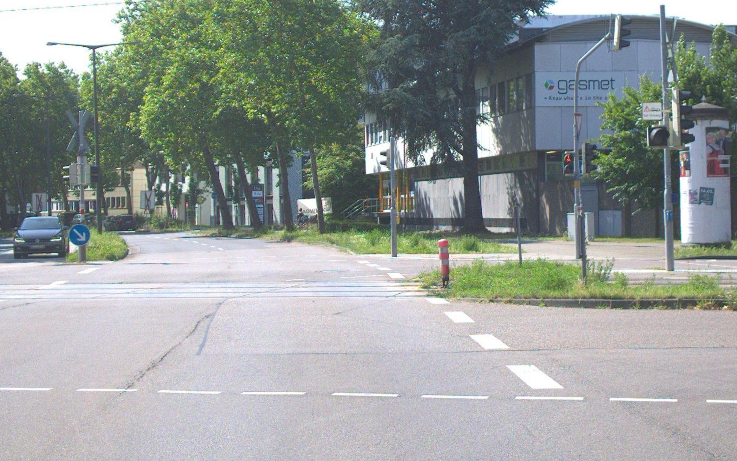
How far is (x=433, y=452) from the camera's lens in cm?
896

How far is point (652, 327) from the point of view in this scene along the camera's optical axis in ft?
55.8

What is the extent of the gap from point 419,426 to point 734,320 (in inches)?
342

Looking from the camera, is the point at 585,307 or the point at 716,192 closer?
the point at 585,307

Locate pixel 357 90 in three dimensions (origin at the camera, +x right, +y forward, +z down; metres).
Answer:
(-0.53, 71.87, -6.61)

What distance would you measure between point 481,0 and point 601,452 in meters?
57.2

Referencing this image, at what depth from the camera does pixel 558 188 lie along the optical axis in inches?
2645

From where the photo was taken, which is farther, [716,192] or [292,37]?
[292,37]

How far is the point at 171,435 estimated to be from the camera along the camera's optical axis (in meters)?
9.79

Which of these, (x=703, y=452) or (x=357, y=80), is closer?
(x=703, y=452)

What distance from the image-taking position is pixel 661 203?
55.9m

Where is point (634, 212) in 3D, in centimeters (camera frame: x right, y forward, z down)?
(1082, 6122, -71)

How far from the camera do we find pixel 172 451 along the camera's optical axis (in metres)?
9.18

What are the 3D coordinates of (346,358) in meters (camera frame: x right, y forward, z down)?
(-0.21, 14.37, 1.21)

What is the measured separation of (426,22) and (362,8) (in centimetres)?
374

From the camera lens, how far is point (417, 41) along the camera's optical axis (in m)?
65.0

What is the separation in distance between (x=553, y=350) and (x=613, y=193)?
49.3 metres

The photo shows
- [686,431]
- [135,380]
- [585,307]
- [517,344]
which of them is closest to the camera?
[686,431]

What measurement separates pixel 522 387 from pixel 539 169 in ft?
191

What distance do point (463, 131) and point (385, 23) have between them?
20.2 feet

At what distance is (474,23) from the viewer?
218 feet

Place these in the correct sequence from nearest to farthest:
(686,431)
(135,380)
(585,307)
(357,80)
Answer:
(686,431)
(135,380)
(585,307)
(357,80)

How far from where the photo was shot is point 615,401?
37.2 ft
